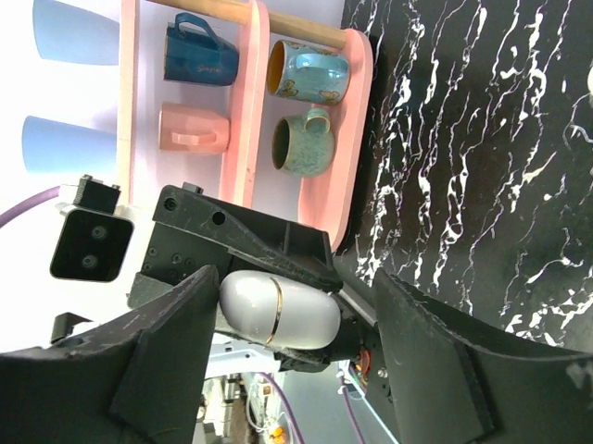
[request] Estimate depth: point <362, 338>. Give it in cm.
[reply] Roughly 55.6 cm
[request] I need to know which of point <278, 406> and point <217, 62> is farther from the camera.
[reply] Point <278, 406>
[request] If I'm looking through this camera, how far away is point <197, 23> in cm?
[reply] Roughly 51.5 cm
